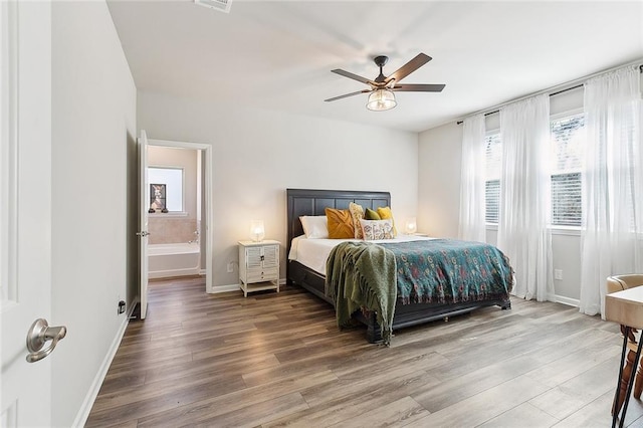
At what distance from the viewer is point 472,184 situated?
4.70 meters

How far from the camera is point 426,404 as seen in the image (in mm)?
1778

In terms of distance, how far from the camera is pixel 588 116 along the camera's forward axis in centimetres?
336

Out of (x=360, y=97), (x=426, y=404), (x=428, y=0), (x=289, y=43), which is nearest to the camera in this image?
(x=426, y=404)

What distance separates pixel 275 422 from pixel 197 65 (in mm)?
3280

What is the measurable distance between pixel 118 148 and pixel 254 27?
1574 millimetres

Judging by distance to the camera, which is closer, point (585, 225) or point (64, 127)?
point (64, 127)

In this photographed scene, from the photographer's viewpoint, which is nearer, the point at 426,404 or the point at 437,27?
the point at 426,404

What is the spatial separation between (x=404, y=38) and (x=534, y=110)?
2443 mm

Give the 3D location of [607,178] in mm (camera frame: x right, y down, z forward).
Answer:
(3141, -392, 3201)

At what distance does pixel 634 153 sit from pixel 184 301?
209 inches

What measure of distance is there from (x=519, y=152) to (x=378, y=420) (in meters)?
3.93

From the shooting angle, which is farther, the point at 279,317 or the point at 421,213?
the point at 421,213

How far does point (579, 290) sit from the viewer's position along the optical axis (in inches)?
139

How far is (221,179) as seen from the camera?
421cm

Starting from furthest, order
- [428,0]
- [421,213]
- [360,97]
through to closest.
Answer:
[421,213]
[360,97]
[428,0]

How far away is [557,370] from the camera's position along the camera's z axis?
2.15 meters

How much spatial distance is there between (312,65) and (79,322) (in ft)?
9.51

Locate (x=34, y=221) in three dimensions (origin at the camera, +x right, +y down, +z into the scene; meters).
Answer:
(-0.63, 0.02, 0.64)

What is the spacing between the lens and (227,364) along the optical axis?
2.22 metres

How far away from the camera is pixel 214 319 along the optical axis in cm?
310

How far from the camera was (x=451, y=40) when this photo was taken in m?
2.63

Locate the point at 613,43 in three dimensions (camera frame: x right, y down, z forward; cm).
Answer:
(270, -158, 270)
